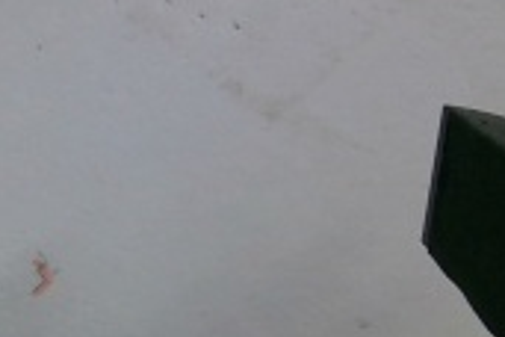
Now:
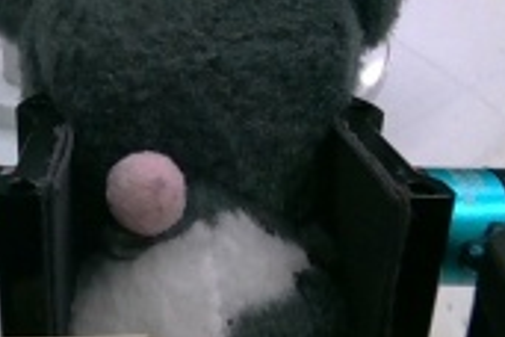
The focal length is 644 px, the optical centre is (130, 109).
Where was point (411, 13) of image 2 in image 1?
out of view
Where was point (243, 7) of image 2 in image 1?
moved
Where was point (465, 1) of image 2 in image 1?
out of view
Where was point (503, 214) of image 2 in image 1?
on the gripper
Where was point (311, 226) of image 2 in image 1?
on the gripper
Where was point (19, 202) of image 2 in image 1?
on the gripper
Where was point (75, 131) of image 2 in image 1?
on the gripper
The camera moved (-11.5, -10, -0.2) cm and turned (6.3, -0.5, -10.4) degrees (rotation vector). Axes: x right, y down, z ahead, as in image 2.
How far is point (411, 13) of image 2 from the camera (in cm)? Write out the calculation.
Match in image 1: out of view, so can't triangulate
Estimated depth ≈ 43.3 cm
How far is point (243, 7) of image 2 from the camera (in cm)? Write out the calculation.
Match in image 1: it moved, so can't triangulate
Estimated depth ≈ 8.2 cm
